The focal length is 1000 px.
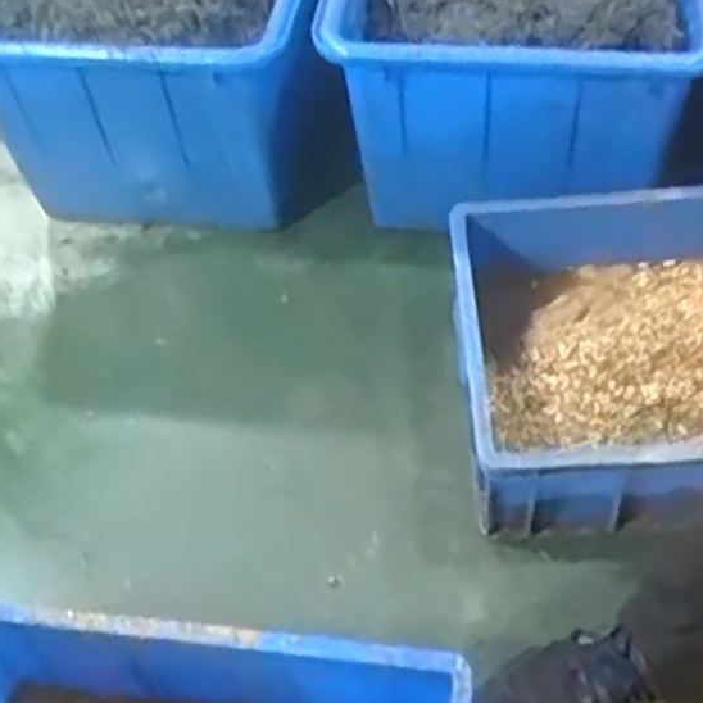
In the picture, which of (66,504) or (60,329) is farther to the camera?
(60,329)

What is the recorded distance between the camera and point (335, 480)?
3.836ft

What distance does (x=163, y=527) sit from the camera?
1.140 metres

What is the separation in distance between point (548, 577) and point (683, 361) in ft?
0.888

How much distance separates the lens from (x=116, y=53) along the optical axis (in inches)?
45.05

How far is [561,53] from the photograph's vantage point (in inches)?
42.94

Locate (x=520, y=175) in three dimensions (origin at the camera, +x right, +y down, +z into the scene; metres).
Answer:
(0.210, -0.220, 1.234)

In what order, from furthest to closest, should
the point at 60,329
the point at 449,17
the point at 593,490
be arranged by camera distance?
1. the point at 60,329
2. the point at 449,17
3. the point at 593,490

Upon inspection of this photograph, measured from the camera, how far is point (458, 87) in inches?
45.15

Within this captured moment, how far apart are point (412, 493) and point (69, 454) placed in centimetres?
41.1

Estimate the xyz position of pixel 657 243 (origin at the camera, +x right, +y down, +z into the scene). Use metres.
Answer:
(0.375, -0.134, 1.226)

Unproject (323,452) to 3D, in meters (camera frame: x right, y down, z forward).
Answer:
(-0.033, 0.118, 1.203)

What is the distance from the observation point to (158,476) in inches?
46.89

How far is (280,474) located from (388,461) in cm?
12.6

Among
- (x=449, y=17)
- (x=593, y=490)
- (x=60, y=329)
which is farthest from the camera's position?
(x=60, y=329)

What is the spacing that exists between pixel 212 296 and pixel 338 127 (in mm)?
288

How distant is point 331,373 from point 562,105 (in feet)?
1.437

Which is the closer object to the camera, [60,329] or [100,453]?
[100,453]

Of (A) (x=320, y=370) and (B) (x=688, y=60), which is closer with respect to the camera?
(B) (x=688, y=60)

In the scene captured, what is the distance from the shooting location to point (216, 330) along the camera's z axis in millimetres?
1318

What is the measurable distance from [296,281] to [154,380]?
0.227 m

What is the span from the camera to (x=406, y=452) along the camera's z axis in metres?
1.182

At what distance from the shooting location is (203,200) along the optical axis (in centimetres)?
138.0
